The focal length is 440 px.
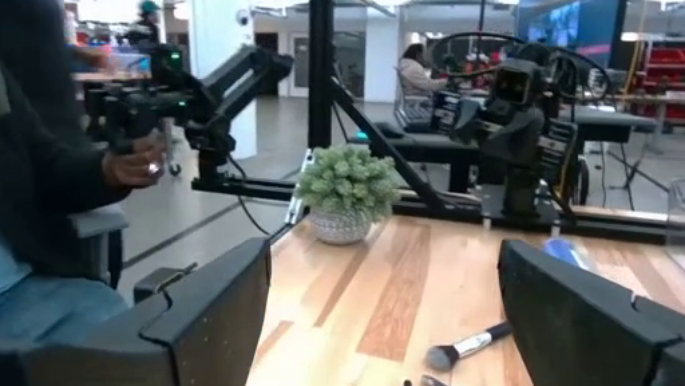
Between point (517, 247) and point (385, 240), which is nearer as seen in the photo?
point (517, 247)

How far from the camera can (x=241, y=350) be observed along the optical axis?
8.6 centimetres

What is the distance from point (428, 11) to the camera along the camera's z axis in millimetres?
4676

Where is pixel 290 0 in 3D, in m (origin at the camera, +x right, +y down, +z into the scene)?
(-0.559, -2.088, 4.656)

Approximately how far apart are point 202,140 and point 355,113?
31.7 centimetres

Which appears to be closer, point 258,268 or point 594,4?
point 258,268

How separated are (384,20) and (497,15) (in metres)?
1.210

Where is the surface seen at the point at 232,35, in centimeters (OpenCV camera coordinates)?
(-102.3, -145.9, 398.2)

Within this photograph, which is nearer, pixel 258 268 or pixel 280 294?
pixel 258 268

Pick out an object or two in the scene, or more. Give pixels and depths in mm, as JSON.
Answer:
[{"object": "table", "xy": [363, 295], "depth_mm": 512}]

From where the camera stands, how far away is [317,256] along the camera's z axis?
61.2cm

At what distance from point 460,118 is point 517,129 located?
0.232ft

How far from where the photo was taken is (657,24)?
422.8 centimetres

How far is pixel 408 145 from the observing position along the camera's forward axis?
3.779 feet

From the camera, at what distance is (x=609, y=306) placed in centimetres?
7.0

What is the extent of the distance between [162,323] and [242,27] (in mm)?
4336

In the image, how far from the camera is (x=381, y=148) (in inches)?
30.20

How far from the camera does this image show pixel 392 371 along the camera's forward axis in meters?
0.390
